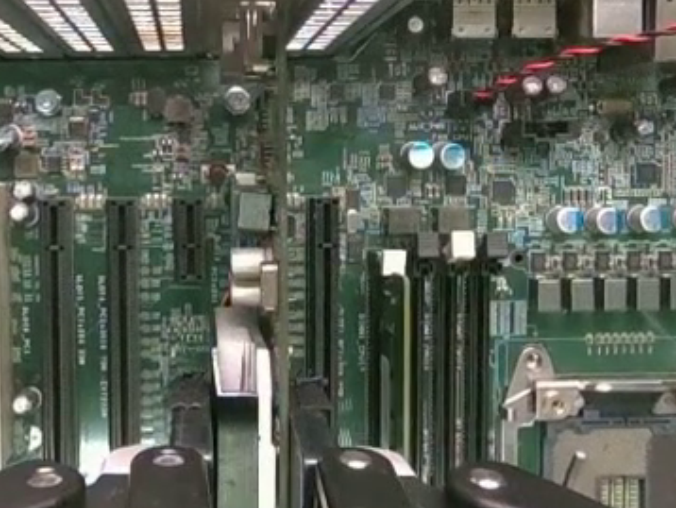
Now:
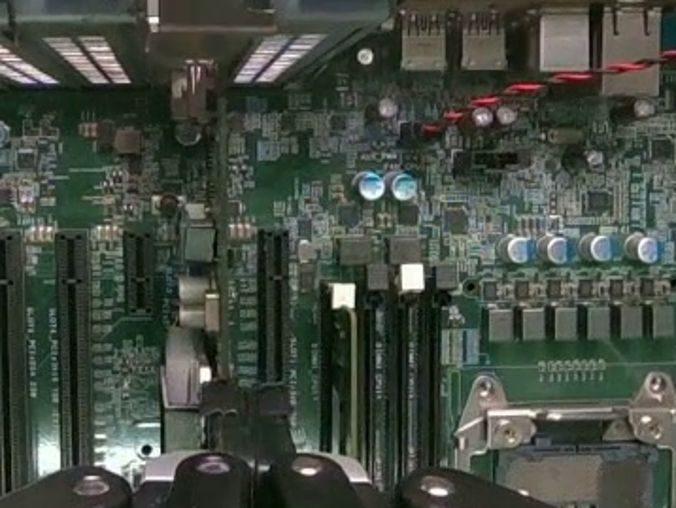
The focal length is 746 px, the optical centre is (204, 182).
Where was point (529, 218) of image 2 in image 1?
[578, 189]
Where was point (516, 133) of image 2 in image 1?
[564, 104]
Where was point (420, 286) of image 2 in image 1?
[470, 253]
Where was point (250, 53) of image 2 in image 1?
[315, 7]
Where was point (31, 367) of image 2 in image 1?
[79, 334]
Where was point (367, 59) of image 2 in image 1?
[417, 27]
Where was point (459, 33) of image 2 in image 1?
[510, 1]
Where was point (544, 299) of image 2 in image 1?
[593, 270]
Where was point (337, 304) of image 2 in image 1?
[387, 271]
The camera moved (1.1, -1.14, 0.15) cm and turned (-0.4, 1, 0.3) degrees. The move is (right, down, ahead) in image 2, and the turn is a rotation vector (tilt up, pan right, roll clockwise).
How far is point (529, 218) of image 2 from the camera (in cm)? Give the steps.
Match in image 1: (578, 189)
Lens distortion: small
With the camera's turn undone = (578, 189) rotated by (0.4, -1, -0.3) degrees = (562, 182)
Parallax in y = 182 − 218 = -36 px
Pixels from centre = 182 − 182 = 0 px
Depth = (focal length × move down − pixels from centre × move ahead) ÷ parallax = (746 × (-1.14) − 0 × 0.15) ÷ (-36) = (-850.44 − 0) ÷ (-36) = -850.44 ÷ (-36) = 23.6 cm
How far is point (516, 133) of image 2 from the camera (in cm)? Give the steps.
Match in image 1: (564, 104)
Lens distortion: small
With the camera's turn undone = (564, 104) rotated by (0.4, -1, -0.3) degrees = (548, 98)
Parallax in y = 98 − 133 = -35 px
Pixels from centre = 98 − 182 = -84 px
Depth = (focal length × move down − pixels from centre × move ahead) ÷ parallax = (746 × (-1.14) − (-84) × 0.15) ÷ (-35) = (-850.44 − (-12.6)) ÷ (-35) = -837.84 ÷ (-35) = 23.9 cm
